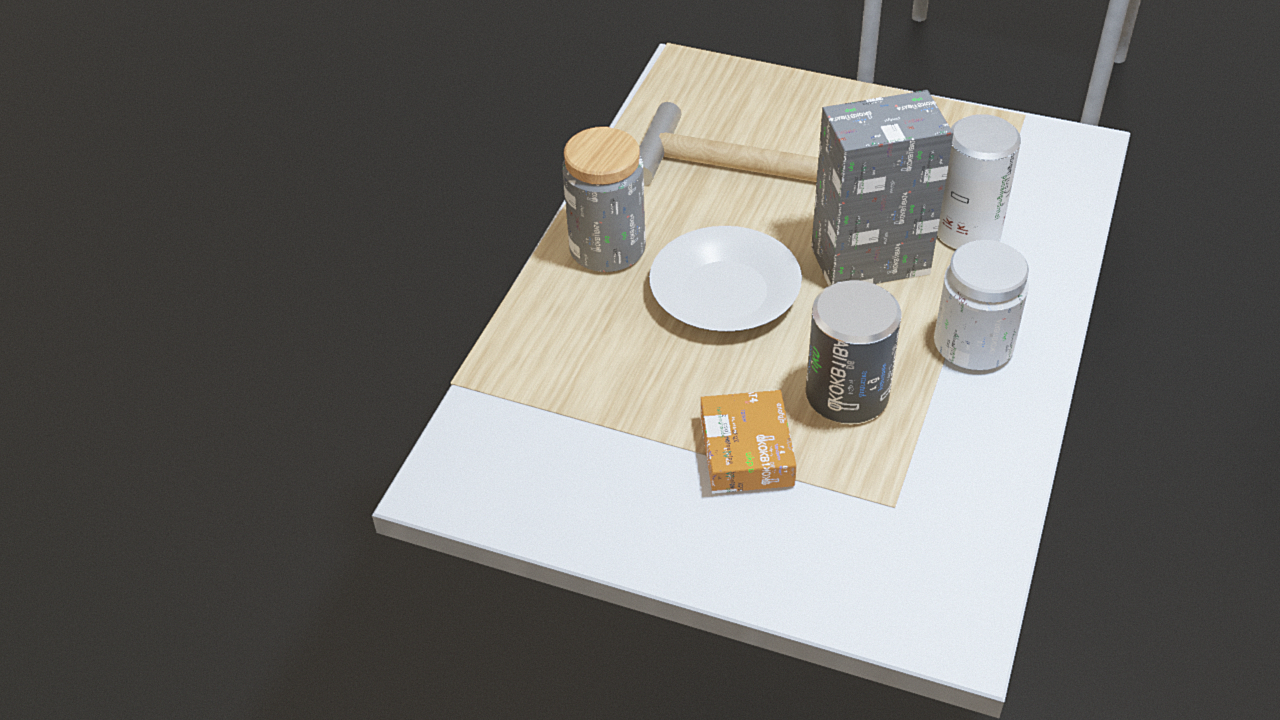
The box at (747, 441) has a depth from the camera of 4.0 ft.
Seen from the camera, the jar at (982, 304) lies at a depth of 4.0 ft.
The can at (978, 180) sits 4.4 ft from the camera.
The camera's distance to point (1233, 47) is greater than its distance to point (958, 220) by 4.3 ft.
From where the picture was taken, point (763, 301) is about 4.5 ft away.
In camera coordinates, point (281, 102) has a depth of 8.7 ft.
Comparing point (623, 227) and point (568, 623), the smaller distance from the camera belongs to point (623, 227).
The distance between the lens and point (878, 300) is 3.9 ft.
